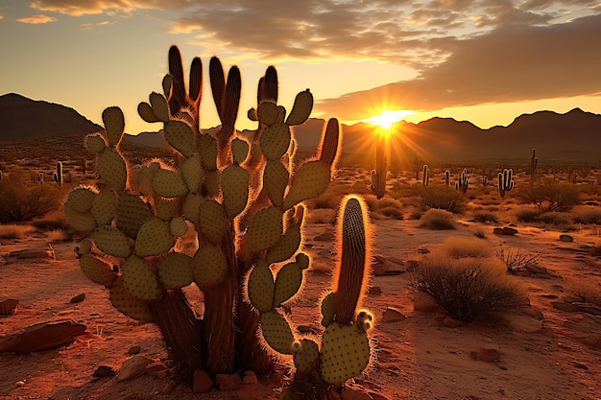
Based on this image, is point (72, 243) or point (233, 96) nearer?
point (233, 96)

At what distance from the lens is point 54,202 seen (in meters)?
18.1

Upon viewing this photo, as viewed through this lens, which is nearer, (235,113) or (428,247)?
(235,113)

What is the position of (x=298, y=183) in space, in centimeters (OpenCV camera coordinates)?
(-2, -14, 421)

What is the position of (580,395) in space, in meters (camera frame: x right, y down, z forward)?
(2.93, 2.05, 5.07)

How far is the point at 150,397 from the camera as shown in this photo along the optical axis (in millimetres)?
4566

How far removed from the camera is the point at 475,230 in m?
14.9

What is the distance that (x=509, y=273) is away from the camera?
9797mm

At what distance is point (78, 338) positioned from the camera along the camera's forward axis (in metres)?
6.40

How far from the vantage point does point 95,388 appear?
492cm

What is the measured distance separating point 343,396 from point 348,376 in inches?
45.5

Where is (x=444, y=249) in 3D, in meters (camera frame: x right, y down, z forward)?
(3.41, 1.19, 11.50)

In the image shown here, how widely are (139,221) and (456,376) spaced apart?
3792mm

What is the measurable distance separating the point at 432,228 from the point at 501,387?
1137 cm

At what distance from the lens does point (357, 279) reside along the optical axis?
3594mm

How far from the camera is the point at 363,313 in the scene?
3592 millimetres

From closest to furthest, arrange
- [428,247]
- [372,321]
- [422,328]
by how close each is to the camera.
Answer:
[372,321]
[422,328]
[428,247]

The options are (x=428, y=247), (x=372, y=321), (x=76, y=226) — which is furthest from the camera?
(x=428, y=247)

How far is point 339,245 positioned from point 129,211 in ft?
6.81

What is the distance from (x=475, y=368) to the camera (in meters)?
5.66

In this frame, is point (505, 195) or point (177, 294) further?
point (505, 195)

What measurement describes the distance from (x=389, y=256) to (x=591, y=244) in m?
6.04

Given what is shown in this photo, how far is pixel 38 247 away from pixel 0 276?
343 cm
